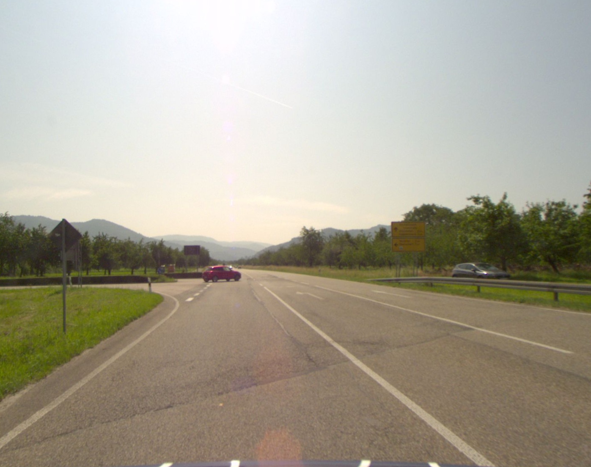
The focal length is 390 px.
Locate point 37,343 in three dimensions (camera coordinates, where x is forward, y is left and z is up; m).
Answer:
(7.68, 5.80, -2.46)

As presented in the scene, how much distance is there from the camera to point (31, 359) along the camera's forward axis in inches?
243

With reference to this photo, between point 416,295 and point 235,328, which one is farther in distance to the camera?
point 416,295

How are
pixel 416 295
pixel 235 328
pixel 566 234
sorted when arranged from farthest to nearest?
pixel 566 234 > pixel 416 295 > pixel 235 328

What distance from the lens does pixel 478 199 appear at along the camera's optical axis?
102 feet

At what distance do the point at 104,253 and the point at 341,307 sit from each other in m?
62.5

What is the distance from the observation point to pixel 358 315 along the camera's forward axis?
1225 cm

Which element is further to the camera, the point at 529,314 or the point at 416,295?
the point at 416,295

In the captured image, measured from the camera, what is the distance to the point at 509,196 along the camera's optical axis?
106 feet

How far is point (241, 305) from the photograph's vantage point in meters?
14.9

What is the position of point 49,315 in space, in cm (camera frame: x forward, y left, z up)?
(1370, 975, -321)

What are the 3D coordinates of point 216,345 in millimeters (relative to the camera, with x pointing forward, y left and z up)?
(7740, 1693, -2356)

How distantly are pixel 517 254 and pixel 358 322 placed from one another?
81.5 feet

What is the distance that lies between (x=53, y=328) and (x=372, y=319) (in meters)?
9.11

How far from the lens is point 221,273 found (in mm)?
35291

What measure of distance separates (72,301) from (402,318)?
55.2 feet

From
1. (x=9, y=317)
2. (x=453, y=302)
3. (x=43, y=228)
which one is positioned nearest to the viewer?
(x=9, y=317)

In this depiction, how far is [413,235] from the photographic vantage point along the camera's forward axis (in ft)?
93.9

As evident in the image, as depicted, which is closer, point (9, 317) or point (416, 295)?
point (9, 317)

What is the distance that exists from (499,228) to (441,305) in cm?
1675

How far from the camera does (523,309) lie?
45.3ft

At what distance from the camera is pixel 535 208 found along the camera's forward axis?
105 feet

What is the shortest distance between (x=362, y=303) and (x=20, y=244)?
59635 millimetres
